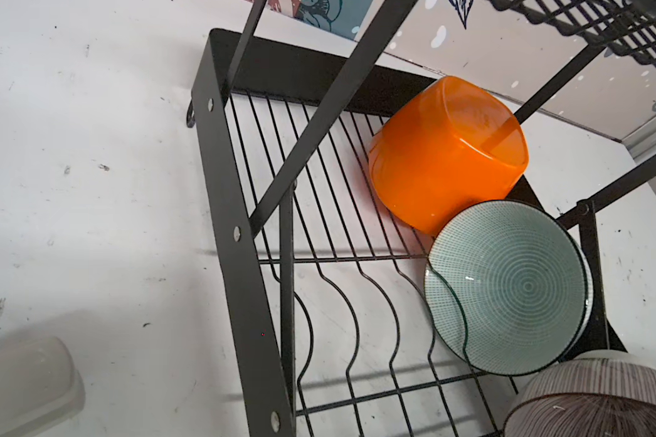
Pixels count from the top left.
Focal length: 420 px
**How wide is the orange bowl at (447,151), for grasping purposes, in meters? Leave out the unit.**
0.119

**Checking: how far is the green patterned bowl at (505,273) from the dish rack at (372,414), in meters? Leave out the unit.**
0.138

